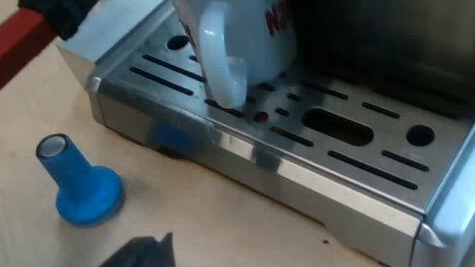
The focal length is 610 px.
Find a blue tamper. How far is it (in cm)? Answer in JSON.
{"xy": [83, 186], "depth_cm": 45.0}
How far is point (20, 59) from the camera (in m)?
0.31
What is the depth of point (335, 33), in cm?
47.2
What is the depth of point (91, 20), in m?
0.55
